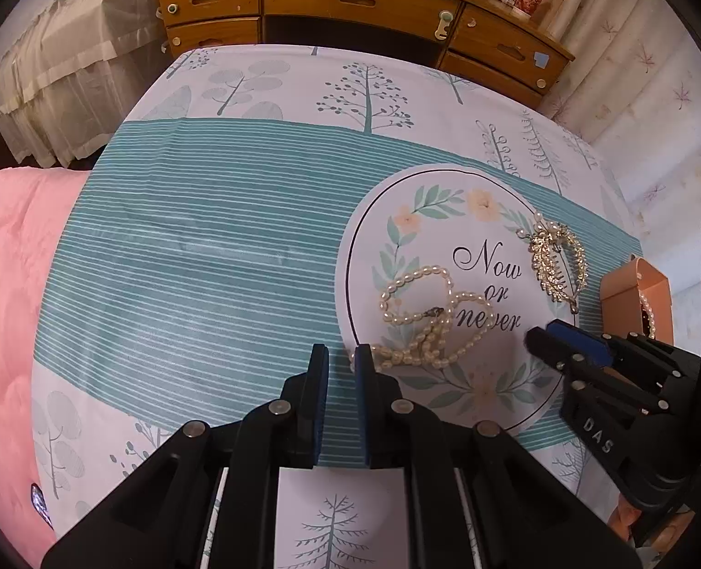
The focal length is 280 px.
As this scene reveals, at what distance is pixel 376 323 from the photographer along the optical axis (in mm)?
156

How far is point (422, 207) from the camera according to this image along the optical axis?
0.185 meters

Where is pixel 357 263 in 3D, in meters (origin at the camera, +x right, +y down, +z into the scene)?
(0.004, -0.012, 0.165)

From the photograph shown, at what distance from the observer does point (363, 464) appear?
0.430ft

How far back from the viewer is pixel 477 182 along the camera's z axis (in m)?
0.203

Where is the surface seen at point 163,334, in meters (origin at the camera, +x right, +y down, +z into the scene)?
(-0.107, 0.030, 0.135)

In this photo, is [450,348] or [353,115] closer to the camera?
[450,348]

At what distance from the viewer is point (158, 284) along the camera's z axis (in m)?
0.142

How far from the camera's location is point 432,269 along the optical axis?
16.9cm

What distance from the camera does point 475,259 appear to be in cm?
18.0

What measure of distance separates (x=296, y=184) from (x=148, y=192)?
0.367 feet

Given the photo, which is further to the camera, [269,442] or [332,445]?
[332,445]

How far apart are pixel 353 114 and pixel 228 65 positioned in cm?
16.3

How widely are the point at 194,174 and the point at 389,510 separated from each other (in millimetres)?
252

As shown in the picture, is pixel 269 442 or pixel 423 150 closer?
pixel 269 442

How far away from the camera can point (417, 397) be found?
147 mm

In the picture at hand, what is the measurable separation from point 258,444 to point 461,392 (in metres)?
0.128

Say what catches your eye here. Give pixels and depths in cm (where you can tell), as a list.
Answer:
- tree-print sheet (189, 262): 15.0 cm
- gold leaf-shaped hair comb (556, 262): 18.8 cm
- looped pearl necklace (421, 313)
- open peach box (634, 299)
- wooden dresser (350, 10)
- pink blanket (10, 308)
